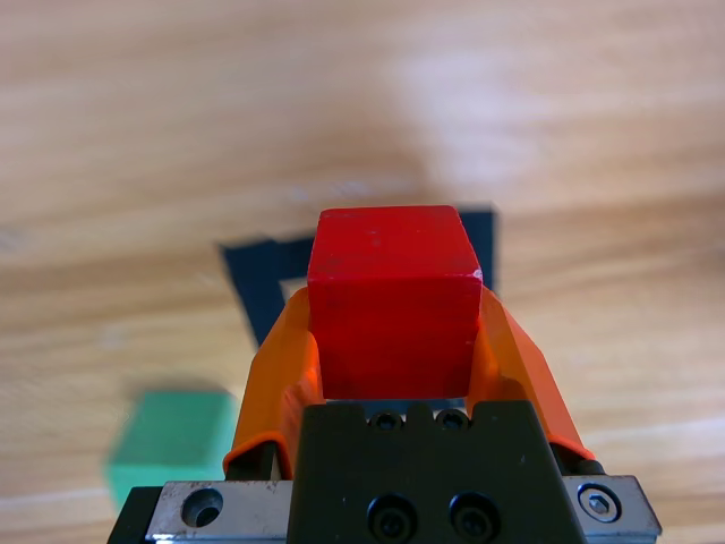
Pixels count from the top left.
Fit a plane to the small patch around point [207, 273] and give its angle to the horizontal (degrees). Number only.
0
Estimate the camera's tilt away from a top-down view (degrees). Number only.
30
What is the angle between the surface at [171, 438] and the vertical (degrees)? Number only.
0
